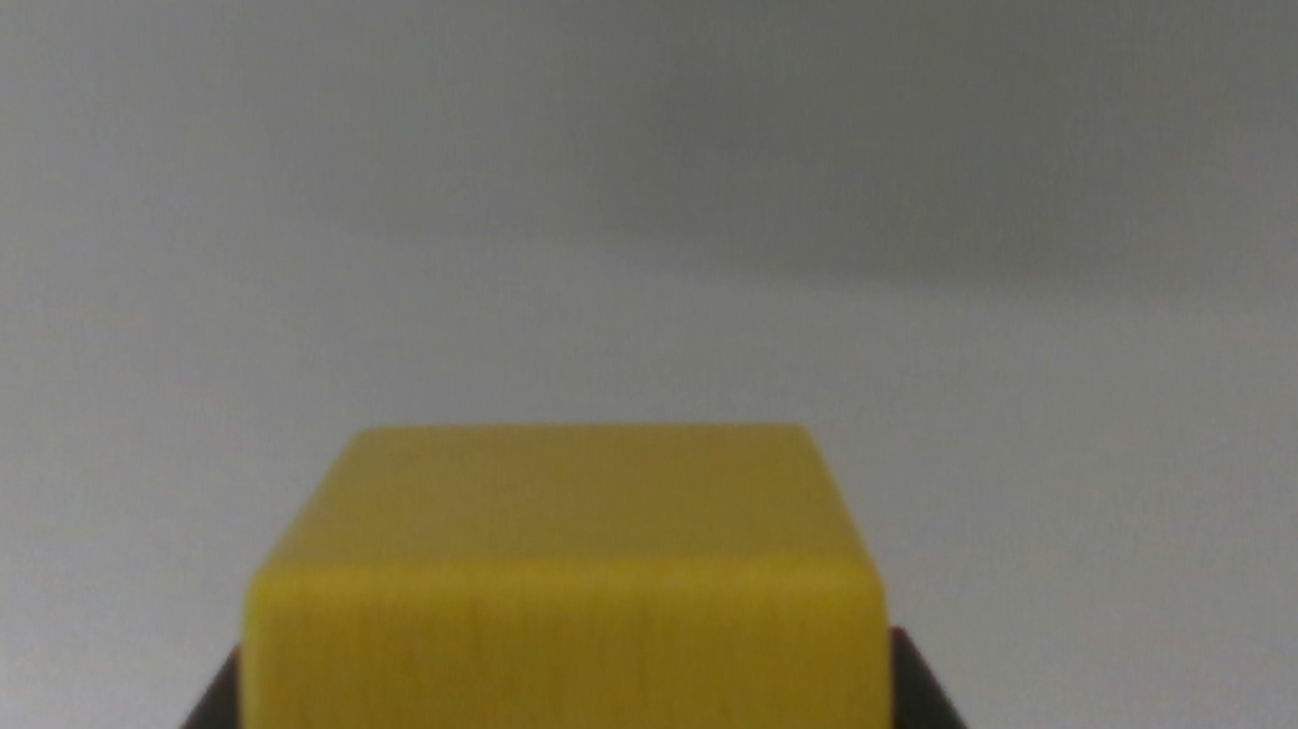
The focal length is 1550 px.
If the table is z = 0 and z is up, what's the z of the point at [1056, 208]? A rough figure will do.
0 centimeters
